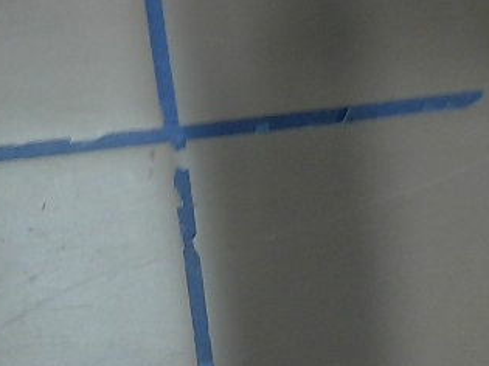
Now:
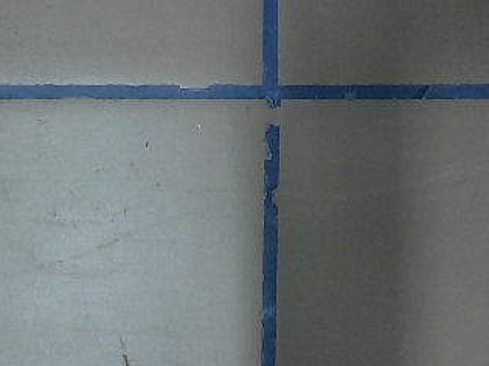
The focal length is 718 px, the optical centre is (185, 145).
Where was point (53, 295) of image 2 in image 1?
out of view
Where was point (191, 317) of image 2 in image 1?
out of view
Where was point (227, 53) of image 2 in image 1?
[119, 95]
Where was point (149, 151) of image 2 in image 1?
[48, 213]
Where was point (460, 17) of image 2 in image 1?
[375, 25]
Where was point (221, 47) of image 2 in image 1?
[111, 89]
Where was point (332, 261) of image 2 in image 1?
[267, 307]
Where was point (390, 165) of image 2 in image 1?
[317, 197]
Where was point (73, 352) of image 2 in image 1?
out of view
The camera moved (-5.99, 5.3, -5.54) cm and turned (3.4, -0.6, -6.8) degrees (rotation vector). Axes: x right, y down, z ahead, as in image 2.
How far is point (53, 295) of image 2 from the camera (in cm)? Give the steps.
Same point in image 1: out of view, so can't triangulate
Depth by eye ≈ 50.5 cm
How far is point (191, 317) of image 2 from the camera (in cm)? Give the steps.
Same point in image 1: out of view, so can't triangulate
Depth by eye ≈ 50.3 cm
